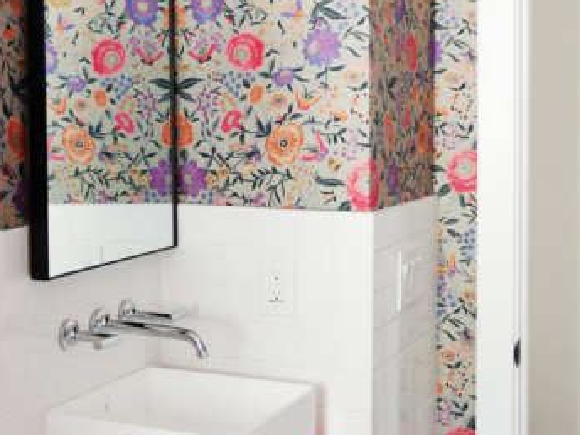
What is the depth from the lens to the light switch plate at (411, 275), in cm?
239.6
